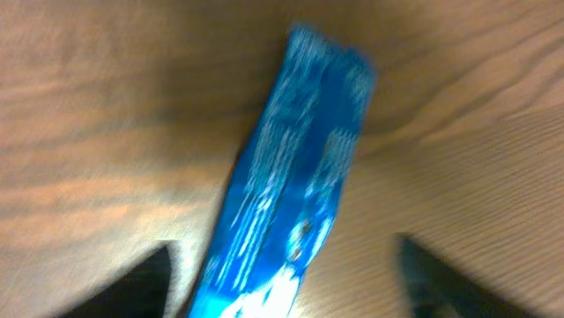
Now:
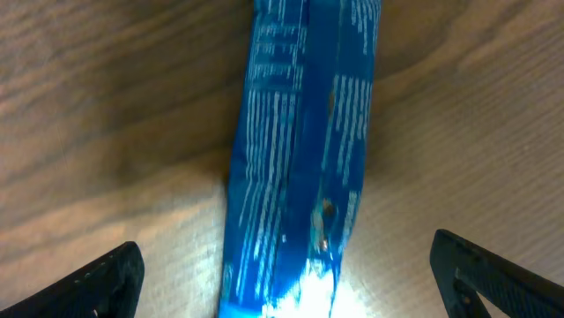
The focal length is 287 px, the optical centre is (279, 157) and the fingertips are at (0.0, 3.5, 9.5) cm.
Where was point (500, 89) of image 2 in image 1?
[446, 166]
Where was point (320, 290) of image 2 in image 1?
[287, 290]
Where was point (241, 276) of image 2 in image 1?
[225, 269]
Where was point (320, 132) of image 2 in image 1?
[312, 170]
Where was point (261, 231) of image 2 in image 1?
[249, 234]
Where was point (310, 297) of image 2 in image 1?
[277, 295]
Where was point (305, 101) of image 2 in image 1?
[307, 142]
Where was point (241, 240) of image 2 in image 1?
[231, 239]
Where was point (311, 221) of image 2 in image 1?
[291, 234]
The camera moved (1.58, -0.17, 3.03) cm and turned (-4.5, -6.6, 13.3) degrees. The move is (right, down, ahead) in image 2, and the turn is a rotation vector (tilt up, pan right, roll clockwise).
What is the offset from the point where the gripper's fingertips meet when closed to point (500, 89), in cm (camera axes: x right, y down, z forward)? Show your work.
Same point in image 1: (446, 166)
Lens distortion: small, but there's too little parallax to triangulate reliably
Depth ≈ 15.2 cm
Right of the camera ≈ 11.9 cm
Down from the camera ≈ -3.7 cm
Offset = (right, down, depth) - fingertips = (11.9, -3.7, 15.2) - (0.0, 3.5, 9.5) = (11.9, -7.2, 5.7) cm
Would the fingertips close on that exact spot? no
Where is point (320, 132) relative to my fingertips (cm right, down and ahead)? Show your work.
Same point in image 1: (312, 170)
Lens distortion: small
Without the rotation = (312, 170) rotated by (4.5, 6.6, -13.3) degrees = (345, 136)
Disparity in x = 345 - 320 = 25 px
Pixels from centre = 345 - 279 = 66 px
Depth = (focal length · move right - pixels from centre · move ahead) / disparity = (287 · 1.58 - 66 · 3.03) / 25 = (453.46 - 199.98) / 25 = 253.48 / 25 = 10.1 cm
Right of the camera = (x - centre x) · depth / focal length = (320 - 279) · 10.1 / 287 = 1.4 cm
Down from the camera = (y - centre y) · depth / focal length = (132 - 157) · 10.1 / 287 = -0.9 cm
Offset = (right, down, depth) - fingertips = (1.4, -0.9, 10.1) - (0.0, 3.5, 9.5) = (1.4, -4.4, 0.6) cm
Would the fingertips close on that exact spot? no
